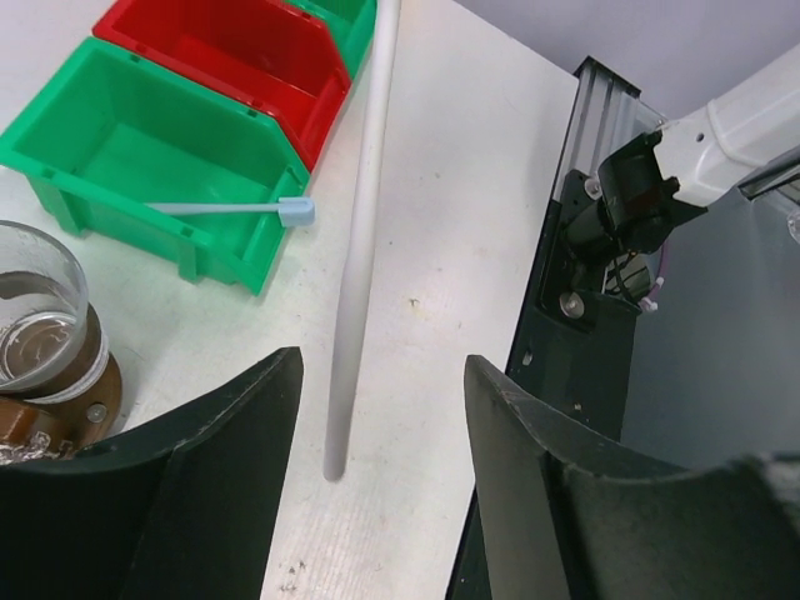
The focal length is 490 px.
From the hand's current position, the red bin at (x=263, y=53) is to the left.
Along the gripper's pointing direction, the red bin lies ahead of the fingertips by 0.39 m.
